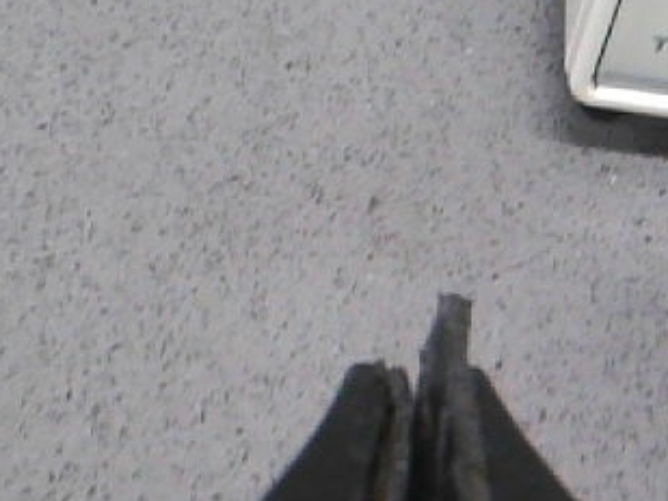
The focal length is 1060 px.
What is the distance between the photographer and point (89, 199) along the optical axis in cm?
35.1

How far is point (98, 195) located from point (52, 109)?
0.143ft

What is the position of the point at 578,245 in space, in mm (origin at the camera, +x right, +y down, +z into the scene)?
(81, -2, 348)

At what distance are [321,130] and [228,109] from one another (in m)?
0.034

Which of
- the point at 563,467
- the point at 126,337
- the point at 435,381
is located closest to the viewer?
the point at 435,381

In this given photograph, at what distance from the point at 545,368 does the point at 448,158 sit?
88 mm

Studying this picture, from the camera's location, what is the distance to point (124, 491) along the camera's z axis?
291 millimetres

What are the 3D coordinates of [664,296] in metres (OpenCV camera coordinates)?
(0.107, 0.015, 0.336)

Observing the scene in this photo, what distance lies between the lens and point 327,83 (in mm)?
389

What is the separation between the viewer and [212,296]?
0.330 metres

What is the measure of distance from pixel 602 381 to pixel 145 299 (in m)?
0.140

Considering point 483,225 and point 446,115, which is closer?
point 483,225

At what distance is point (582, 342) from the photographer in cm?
32.4

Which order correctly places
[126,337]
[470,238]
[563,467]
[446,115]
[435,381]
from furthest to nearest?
[446,115] > [470,238] > [126,337] > [563,467] > [435,381]

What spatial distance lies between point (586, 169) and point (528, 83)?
46 millimetres

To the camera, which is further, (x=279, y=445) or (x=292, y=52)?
(x=292, y=52)

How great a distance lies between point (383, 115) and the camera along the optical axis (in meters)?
0.381

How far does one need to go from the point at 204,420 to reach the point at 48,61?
0.516 ft

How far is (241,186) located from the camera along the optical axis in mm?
357

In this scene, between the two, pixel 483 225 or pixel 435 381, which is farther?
pixel 483 225

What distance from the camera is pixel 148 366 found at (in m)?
0.314

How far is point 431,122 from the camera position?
0.380m

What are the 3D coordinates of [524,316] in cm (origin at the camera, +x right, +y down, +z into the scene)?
(6.0, 2.1, 32.9)
